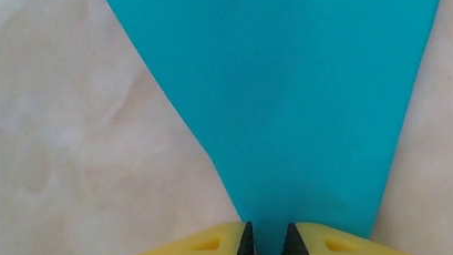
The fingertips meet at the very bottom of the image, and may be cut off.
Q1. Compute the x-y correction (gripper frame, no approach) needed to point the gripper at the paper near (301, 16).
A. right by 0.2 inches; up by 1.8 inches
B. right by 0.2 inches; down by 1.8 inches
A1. A

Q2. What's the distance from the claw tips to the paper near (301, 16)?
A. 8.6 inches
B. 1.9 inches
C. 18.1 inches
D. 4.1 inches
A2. B

